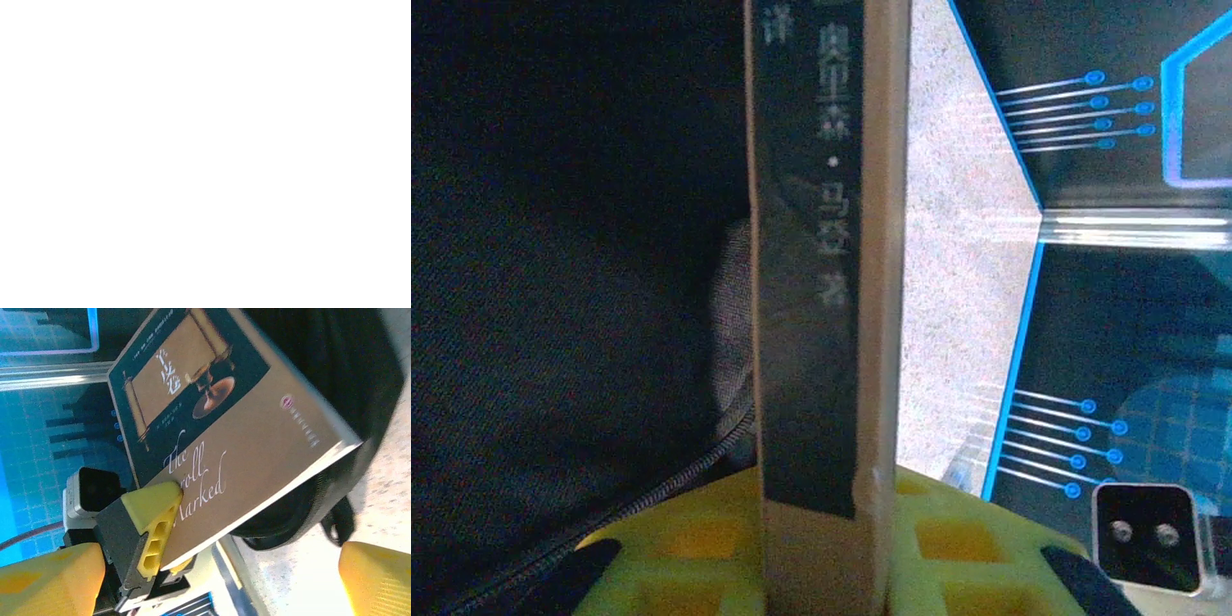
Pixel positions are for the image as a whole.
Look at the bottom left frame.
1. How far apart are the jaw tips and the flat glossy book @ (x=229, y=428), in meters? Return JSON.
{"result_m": 0.085}
